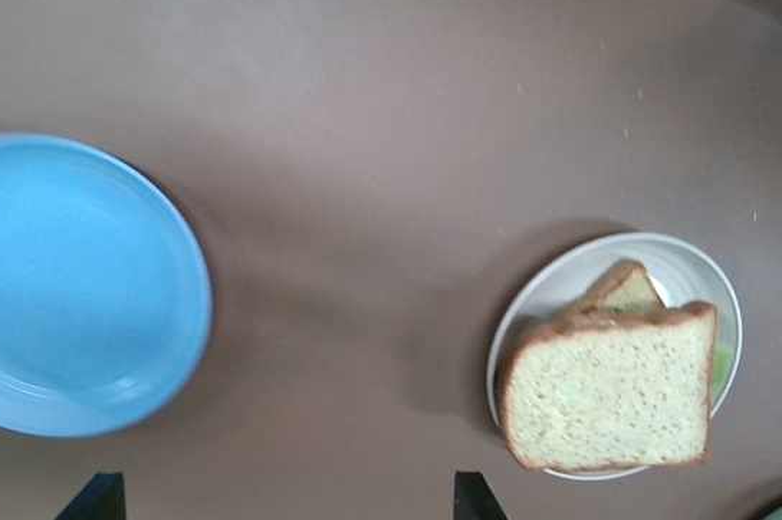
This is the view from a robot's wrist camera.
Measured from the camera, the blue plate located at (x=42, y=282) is 372 mm away.
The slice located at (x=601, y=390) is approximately 154 mm in width.
